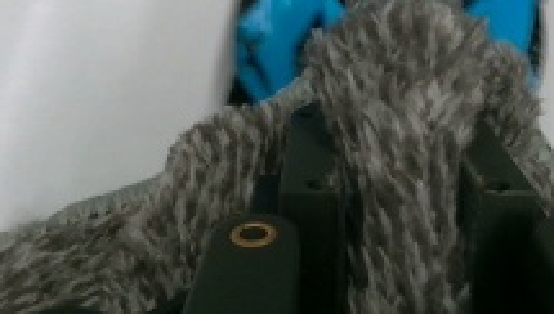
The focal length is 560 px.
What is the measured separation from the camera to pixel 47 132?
0.460ft

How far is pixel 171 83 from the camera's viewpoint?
141 mm

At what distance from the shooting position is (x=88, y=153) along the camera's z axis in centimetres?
13.9

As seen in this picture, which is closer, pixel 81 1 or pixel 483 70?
pixel 483 70

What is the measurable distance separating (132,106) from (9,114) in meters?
0.03

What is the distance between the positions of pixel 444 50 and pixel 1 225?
4.25 inches

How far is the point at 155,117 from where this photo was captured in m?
0.14

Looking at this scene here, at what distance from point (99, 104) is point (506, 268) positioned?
0.10 m

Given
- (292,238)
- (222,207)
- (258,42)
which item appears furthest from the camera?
(258,42)

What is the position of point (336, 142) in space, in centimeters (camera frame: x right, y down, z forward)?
(0.9, -0.2, 8.4)

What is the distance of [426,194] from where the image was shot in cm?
7.7

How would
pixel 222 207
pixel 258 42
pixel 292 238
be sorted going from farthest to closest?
1. pixel 258 42
2. pixel 222 207
3. pixel 292 238

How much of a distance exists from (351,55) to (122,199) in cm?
5.3

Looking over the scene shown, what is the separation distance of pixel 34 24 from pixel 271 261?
0.360 ft

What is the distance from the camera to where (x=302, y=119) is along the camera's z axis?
0.299ft

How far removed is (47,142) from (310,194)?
3.47 inches

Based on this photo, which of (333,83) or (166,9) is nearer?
(333,83)

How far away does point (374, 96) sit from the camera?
0.08 metres

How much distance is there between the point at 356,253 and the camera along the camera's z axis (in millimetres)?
78

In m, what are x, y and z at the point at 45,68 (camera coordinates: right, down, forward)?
(-0.057, -0.022, 0.144)

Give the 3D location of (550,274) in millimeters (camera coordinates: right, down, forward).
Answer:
(32, 14, 63)

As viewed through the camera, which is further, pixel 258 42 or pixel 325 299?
pixel 258 42

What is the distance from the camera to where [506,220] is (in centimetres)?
7.2
